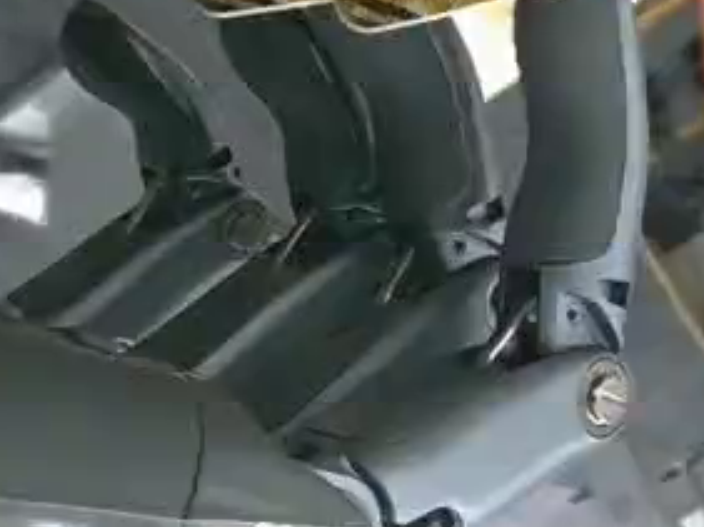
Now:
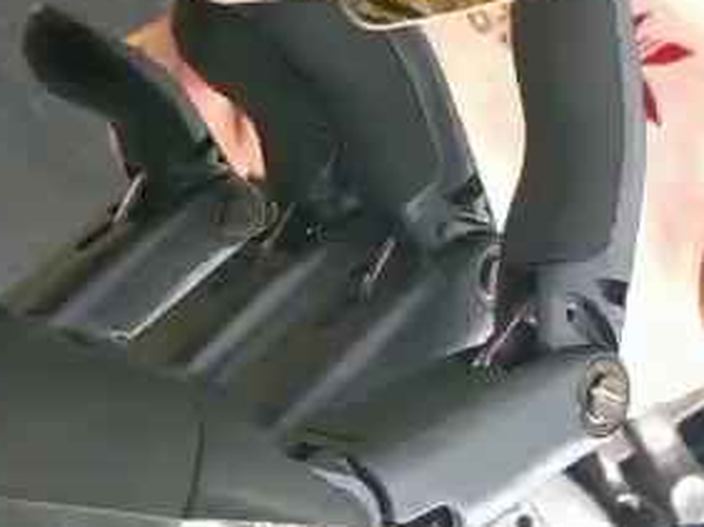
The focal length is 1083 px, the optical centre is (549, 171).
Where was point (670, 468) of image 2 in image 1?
out of view
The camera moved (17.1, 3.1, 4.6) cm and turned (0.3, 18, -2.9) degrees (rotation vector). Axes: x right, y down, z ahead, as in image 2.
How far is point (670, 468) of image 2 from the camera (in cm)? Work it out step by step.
Match in image 1: out of view, so can't triangulate
Estimated depth ~ 202.2 cm
